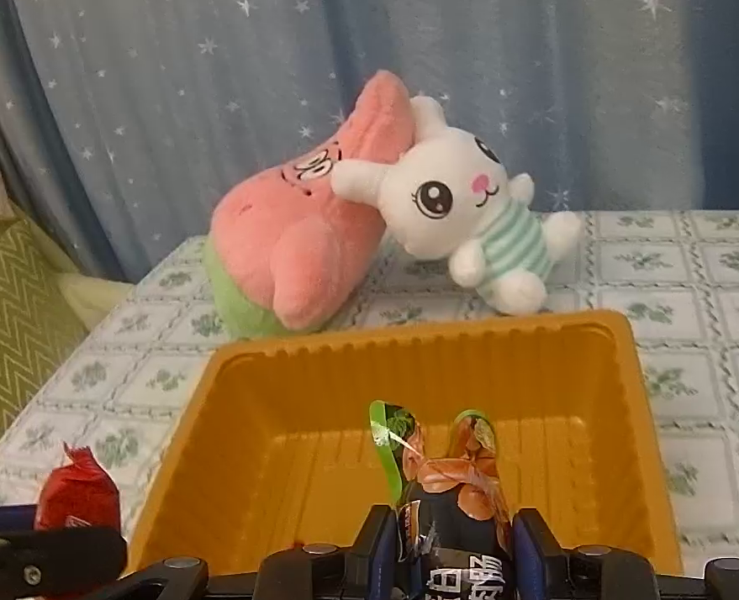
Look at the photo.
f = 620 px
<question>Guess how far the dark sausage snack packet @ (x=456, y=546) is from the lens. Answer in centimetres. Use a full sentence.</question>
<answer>Along the camera's viewing axis, the dark sausage snack packet @ (x=456, y=546) is 12.2 cm out.</answer>
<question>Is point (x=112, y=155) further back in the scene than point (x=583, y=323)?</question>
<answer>Yep.</answer>
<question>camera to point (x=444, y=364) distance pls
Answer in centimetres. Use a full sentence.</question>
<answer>The image puts point (x=444, y=364) at a depth of 38.9 cm.</answer>
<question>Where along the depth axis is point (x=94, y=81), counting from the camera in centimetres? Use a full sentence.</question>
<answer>The distance between the lens and point (x=94, y=81) is 112.0 cm.</answer>
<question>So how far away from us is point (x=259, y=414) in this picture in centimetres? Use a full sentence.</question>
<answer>The estimated depth of point (x=259, y=414) from the camera is 42.9 cm.</answer>
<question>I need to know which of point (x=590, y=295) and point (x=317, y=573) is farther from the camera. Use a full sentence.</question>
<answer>Out of point (x=590, y=295) and point (x=317, y=573), the one further from the camera is point (x=590, y=295).</answer>
